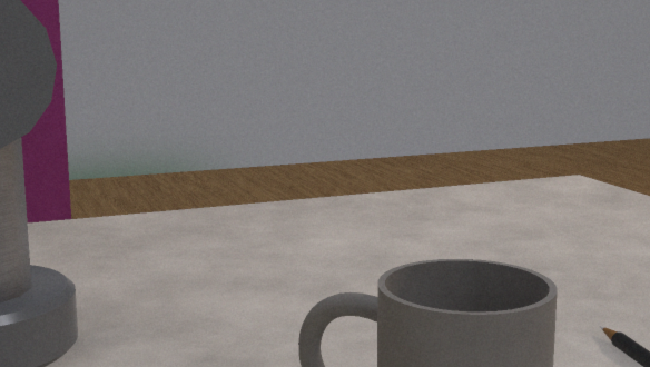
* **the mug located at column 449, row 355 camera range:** 348 mm
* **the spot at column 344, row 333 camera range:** 544 mm
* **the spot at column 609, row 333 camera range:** 524 mm
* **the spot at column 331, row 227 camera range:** 784 mm
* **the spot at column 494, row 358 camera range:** 347 mm
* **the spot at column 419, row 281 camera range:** 409 mm
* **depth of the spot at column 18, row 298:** 501 mm
